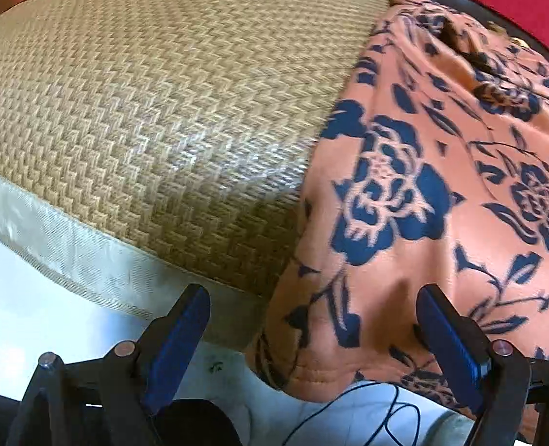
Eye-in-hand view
Question: How far off is the surface at (324, 130) from whoever took this picture in mm?
Answer: 116 mm

Question: How far off is the surface at (428, 246) from whoever took this picture in mm?
Answer: 103 mm

Question: How far off is the surface at (123, 321) from whoever took this picture in mm?
Answer: 145 mm

Question: How far off is the surface at (263, 250) from whoever took this picture in mm?
Answer: 117 mm

Question: How far off is the surface at (446, 282) from whoever took this picture in mm?
Answer: 101 mm

Question: How far off is the surface at (495, 96) from whoever took this picture in mm?
Answer: 148 mm

